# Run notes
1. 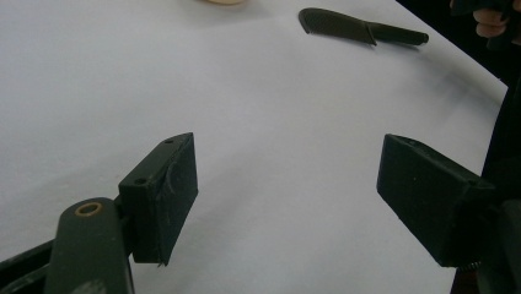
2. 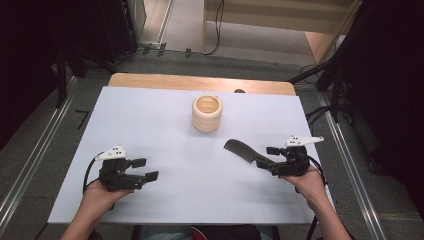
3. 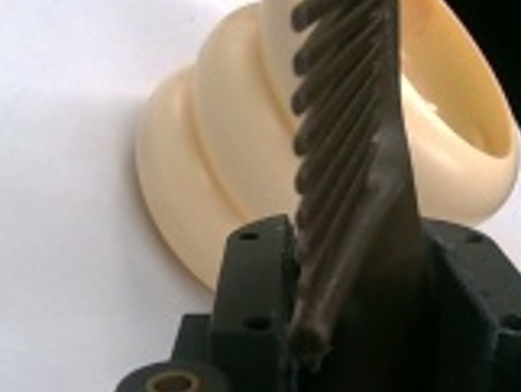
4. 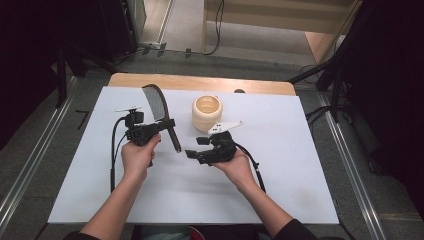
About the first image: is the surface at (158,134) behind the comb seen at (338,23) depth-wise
no
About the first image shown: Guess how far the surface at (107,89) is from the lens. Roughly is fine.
17 cm
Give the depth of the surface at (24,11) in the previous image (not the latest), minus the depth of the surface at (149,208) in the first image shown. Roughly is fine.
19 cm
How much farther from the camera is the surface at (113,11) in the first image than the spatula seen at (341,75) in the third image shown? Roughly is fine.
12 cm
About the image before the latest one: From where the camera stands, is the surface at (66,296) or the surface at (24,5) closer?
the surface at (66,296)
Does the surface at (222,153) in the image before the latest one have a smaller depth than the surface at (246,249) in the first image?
no
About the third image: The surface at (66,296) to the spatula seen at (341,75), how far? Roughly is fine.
14 cm
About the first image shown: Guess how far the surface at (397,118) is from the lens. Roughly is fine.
28 cm
